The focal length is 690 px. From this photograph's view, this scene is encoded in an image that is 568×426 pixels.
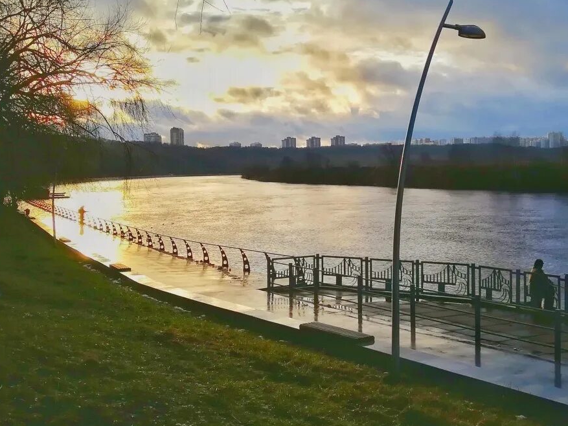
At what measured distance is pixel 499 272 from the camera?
21.7 meters

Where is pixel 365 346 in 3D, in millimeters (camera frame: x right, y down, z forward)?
(1127, 1837, 9514)

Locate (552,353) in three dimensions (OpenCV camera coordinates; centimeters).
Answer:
(413, 216, 1042)

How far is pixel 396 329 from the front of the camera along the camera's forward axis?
28.8ft

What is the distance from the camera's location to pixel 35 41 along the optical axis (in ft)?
23.0

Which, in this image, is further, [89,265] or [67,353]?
[89,265]

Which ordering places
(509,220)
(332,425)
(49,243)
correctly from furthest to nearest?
(509,220) → (49,243) → (332,425)

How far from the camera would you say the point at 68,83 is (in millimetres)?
12240

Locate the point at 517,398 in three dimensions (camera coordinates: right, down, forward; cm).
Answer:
(251, 200, 732)

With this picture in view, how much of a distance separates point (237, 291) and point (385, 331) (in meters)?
8.61

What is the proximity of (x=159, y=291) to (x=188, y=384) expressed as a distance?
8.91 metres

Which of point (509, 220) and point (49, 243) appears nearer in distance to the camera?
point (49, 243)

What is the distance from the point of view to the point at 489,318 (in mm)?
12843

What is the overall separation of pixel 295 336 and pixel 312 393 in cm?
293

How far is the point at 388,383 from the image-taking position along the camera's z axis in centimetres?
839

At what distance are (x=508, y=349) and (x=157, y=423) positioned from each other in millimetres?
6441

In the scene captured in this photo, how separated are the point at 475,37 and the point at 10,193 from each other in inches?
970

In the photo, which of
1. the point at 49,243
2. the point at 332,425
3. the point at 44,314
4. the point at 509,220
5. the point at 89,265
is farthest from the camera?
the point at 509,220

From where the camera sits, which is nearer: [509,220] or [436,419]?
[436,419]

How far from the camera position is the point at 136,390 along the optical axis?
281 inches

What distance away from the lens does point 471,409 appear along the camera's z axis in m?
7.24

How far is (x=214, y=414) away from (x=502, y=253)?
37.6 meters

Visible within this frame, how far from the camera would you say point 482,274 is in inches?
1320
